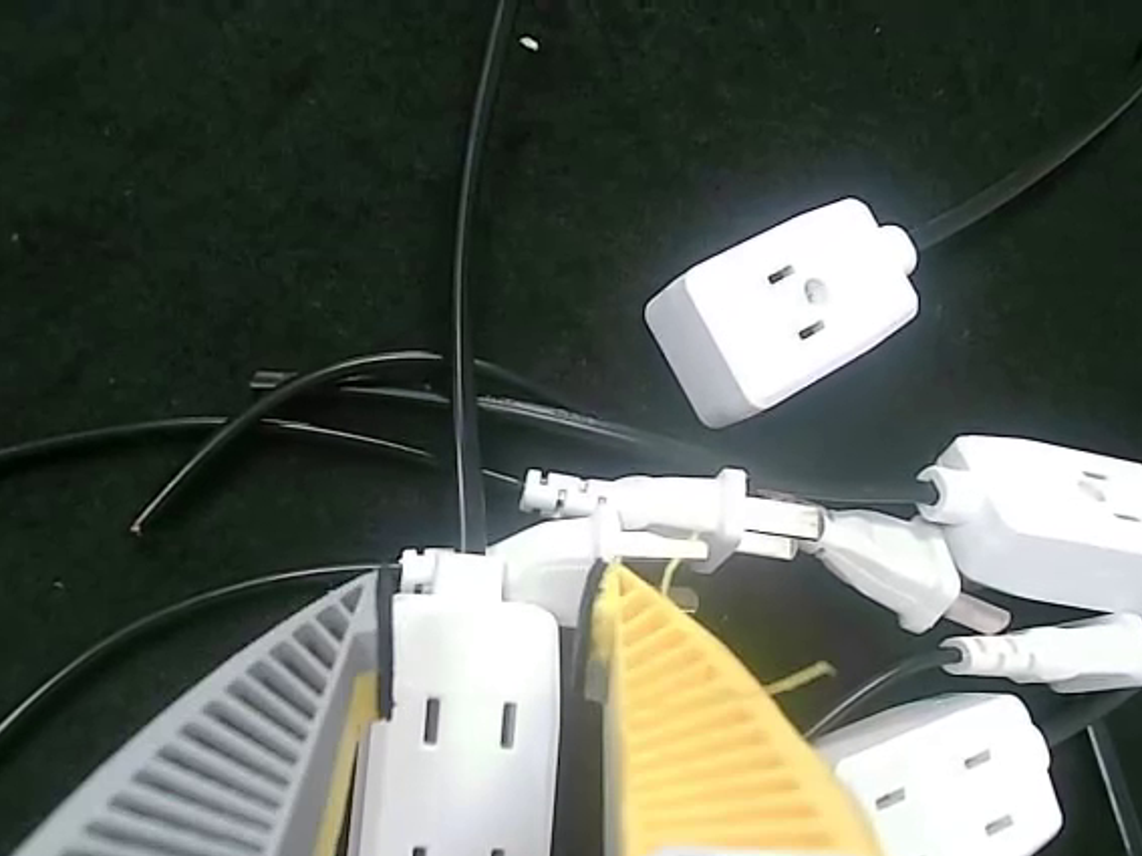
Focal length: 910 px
Operator: Leave the rightmost of the two items and take the other. Which one gets taken, the white plastic outlet socket block @ [804, 297] or the plug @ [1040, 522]?
Robot: the white plastic outlet socket block
Operator: Does moving the plug a short way to the left in the image take it farther from the white plastic outlet socket block @ [804, 297]?
Robot: no
